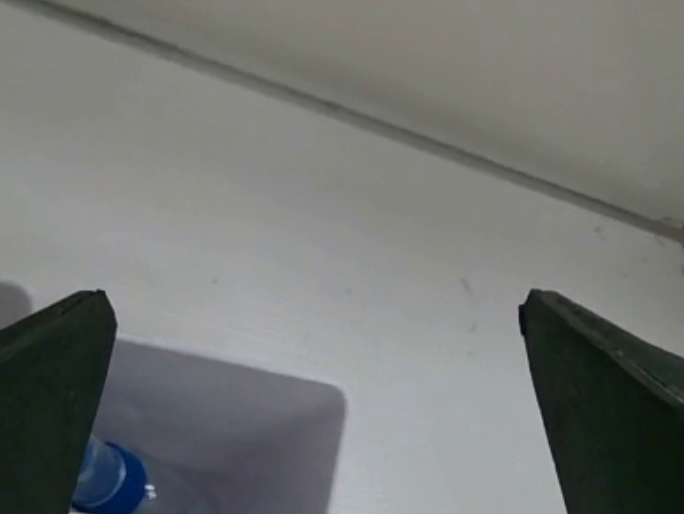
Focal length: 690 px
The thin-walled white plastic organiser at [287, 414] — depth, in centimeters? 24.6 cm.
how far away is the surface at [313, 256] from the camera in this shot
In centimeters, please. 43.4 cm.
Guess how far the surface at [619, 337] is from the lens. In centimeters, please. 11.1 cm.
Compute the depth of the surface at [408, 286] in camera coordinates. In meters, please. 0.457 m.
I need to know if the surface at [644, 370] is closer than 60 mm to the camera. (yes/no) No.
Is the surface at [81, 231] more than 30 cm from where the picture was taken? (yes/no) Yes.
